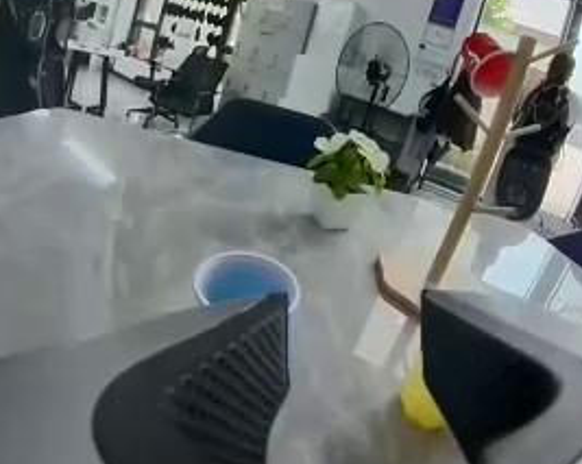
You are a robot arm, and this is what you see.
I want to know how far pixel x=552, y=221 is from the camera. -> ~200 cm
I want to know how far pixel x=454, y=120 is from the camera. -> ~261 cm
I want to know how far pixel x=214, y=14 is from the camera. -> ~425 cm
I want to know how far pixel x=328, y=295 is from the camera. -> ~38 cm
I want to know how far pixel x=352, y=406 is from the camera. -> ~26 cm
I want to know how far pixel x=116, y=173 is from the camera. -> ~48 cm
